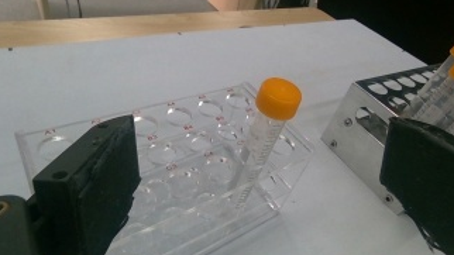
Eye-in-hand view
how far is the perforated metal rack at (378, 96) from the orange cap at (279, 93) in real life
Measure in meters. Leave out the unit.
0.159
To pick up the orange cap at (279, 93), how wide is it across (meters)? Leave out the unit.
0.019
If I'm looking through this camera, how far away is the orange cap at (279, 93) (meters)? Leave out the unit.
0.147
